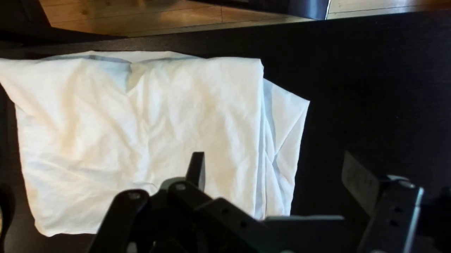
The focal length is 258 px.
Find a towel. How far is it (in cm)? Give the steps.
Position in the image: (141, 140)
Edge pixels: (19, 148), (303, 125)
Apparent size = √((303 - 19)² + (148 - 125)²) = 285 px
Actual size ≈ 39.5 cm
Distance = focal length × actual size / apparent size = 258 × 39.5 / 285 = 35.8 cm
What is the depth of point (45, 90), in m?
0.339
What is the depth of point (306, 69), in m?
0.324
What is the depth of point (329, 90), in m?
0.327
